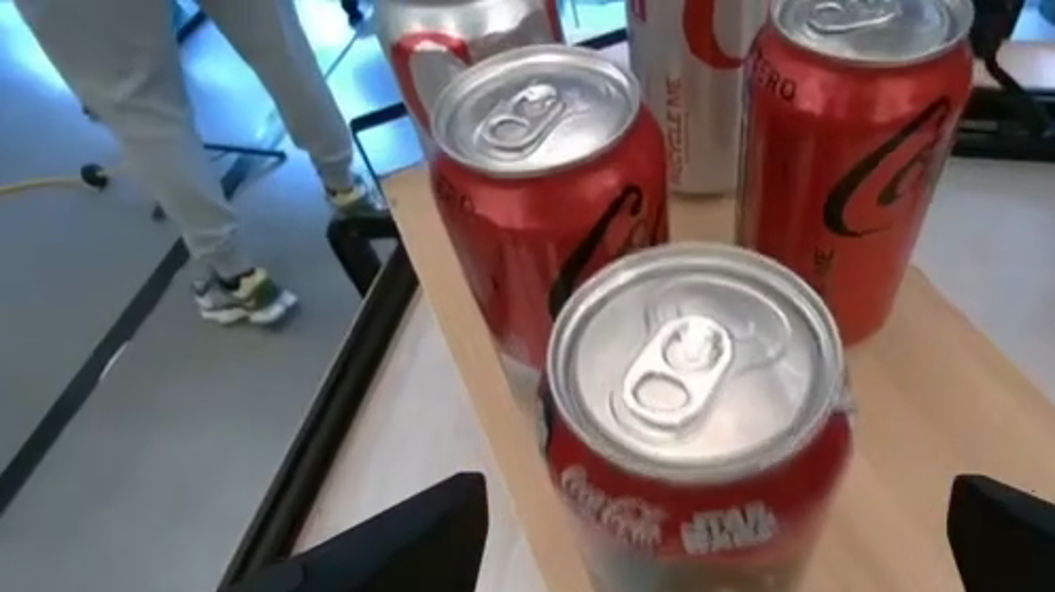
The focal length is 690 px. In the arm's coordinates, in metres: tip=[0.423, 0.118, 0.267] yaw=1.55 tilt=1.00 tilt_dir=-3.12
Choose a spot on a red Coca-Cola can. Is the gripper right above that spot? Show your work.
Red Coca-Cola can: at (693, 446)
Going straight down, the gripper lands at: (693, 542)
Offset right in the picture ≈ 0.001 m
Offset up in the picture ≈ 0.012 m
Picture right, in the arm's axes = (cos(yaw), sin(yaw)) = (cos(1.55), sin(1.55)) = (0.021, 1.000)
Picture up, in the arm's axes = (-sin(yaw), cos(yaw)) = (-1.000, 0.021)
Move = offset right × picture right + offset up × picture up = 0.001 × (0.021, 1.000) + 0.012 × (-1.000, 0.021) = (-0.012, 0.001) m
Goal = tip + move = (0.423, 0.118) + (-0.012, 0.001) = (0.411, 0.119) m
Distance to move = √((-0.012)² + 0.001²) = 0.012 m
Lined up (within 0.02 m)? 0.012 < 0.02, so yes
